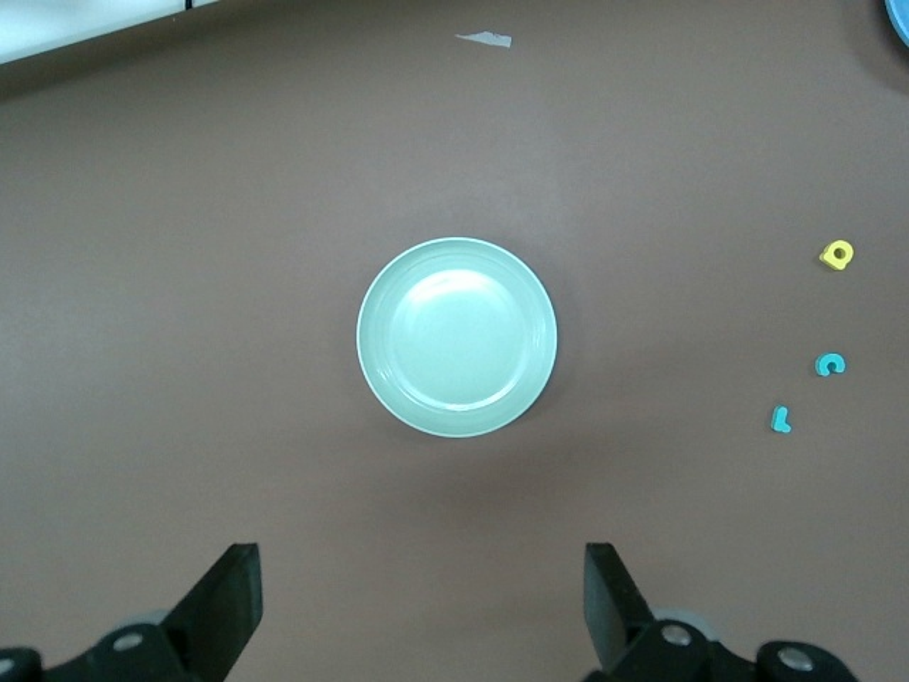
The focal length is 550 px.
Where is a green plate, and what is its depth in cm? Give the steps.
Location: (458, 336)
Endpoints: (457, 237), (457, 438)
Size in the image = 438 - 237 = 201 px
Physical size ≈ 19.9 cm
Distance from the camera = focal length × physical size / size in the image = 550 × 19.9 / 201 = 54.5 cm
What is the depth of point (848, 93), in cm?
52.0
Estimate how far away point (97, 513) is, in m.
0.612
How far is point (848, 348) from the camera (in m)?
0.545
